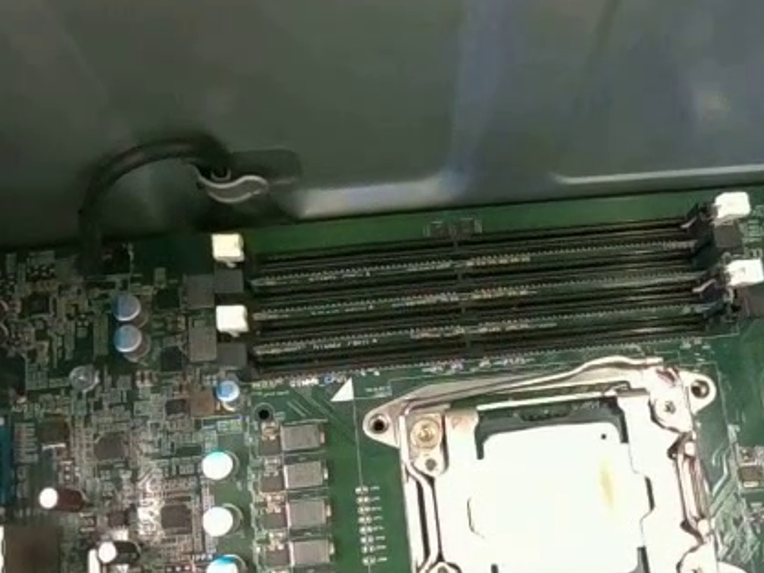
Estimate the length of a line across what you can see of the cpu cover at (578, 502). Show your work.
True size ≈ 8.3 cm
Edge pixels: (408, 530), (705, 482)
Size in the image = √((705 - 408)² + (530 - 482)²) = 301 px
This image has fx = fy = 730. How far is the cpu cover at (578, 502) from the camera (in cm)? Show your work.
Depth = focal length × true size / size in the image = 730 × 8.3 / 301 = 20.1 cm
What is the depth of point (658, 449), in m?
0.201
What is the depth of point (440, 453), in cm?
20.0
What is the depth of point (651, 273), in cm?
21.4
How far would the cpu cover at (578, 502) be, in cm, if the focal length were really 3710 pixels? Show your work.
Depth = focal length × true size / size in the image = 3710 × 8.3 / 301 = 102.3 cm
